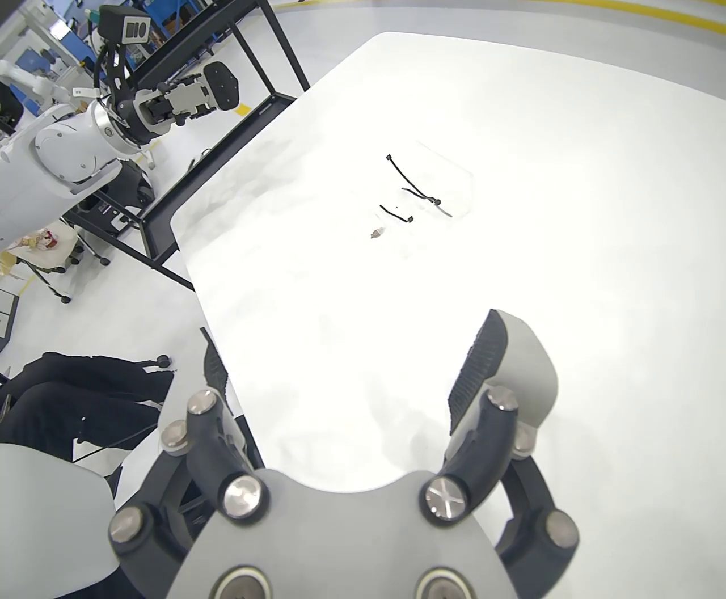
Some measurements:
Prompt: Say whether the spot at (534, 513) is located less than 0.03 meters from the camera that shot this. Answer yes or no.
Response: no

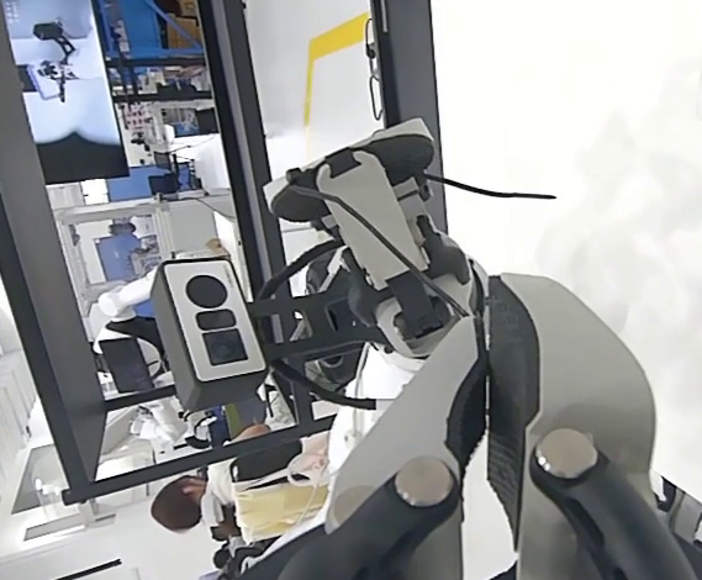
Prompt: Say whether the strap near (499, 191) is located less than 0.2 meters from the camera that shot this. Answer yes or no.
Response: no

